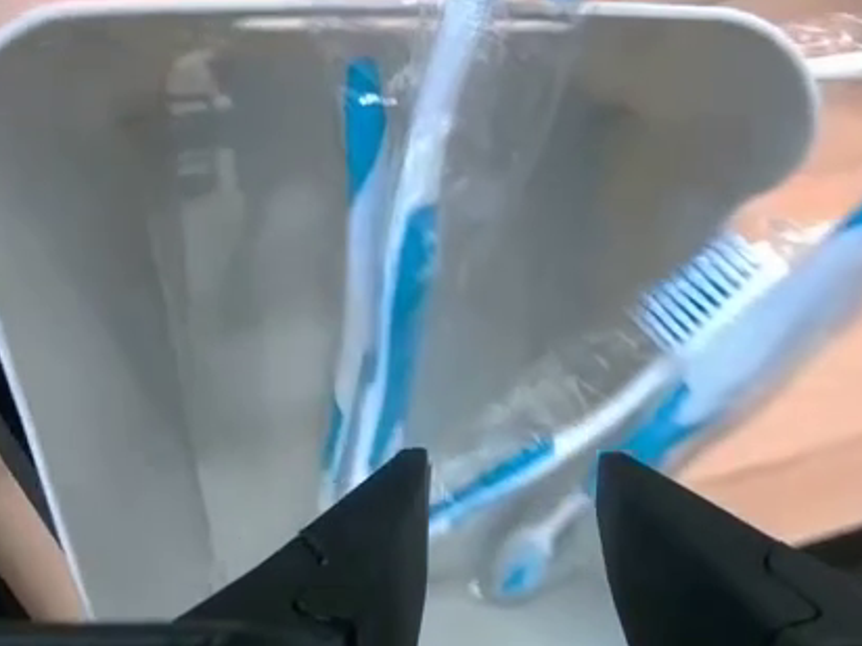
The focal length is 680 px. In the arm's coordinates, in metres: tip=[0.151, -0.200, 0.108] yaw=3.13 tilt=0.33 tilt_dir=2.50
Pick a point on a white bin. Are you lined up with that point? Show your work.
White bin: pixel (91, 400)
Going straight down, the gripper lands at: (390, 251)
Gap right in the image ≈ -0.073 m
Gap up in the image ≈ -0.005 m
Image right, in the arm's axes = (cos(yaw), sin(yaw)) = (cos(3.13), sin(3.13)) = (-1.000, 0.012)
Image up, in the arm's axes = (-sin(yaw), cos(yaw)) = (-0.012, -1.000)
Move = gap right × image right + gap up × image up = -0.073 × (-1.000, 0.012) + (-0.005) × (-0.012, -1.000) = (0.073, 0.004) m
New position = tip + move = (0.151, -0.200) + (0.073, 0.004) = (0.224, -0.196) m
Distance to move = √(0.073² + 0.004²) = 0.073 m
Lined up (within 0.02 m)? 0.073 ≥ 0.02, so no
